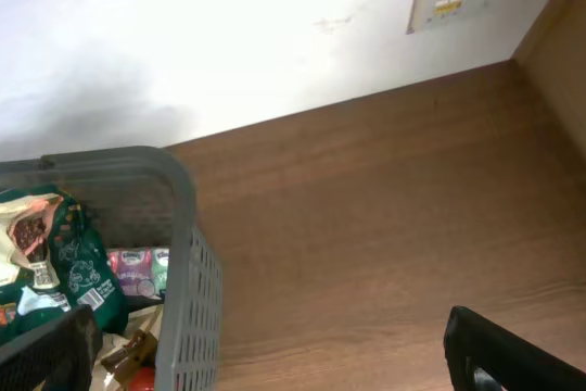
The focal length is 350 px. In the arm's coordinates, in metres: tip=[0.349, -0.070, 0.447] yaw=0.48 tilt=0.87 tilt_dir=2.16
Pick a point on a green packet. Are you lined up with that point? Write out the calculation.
Green packet: at (18, 239)
Going straight down, the gripper lands at: (317, 353)
Offset right in the picture: about -0.338 m
Offset up in the picture: about 0.116 m
Picture right, in the arm's axes = (cos(yaw), sin(yaw)) = (cos(0.48), sin(0.48)) = (0.887, 0.462)
Picture up, in the arm's axes = (-sin(yaw), cos(yaw)) = (-0.462, 0.887)
Move = offset right * picture right + offset up * picture up = -0.338 * (0.887, 0.462) + 0.116 * (-0.462, 0.887) = (-0.353, -0.053) m
New position = tip + move = (0.349, -0.070) + (-0.353, -0.053) = (-0.004, -0.123) m
Length of the move = sqrt((-0.353)^2 + (-0.053)^2) = 0.357 m
Lined up (within 0.02 m)? 0.357 >= 0.02, so no
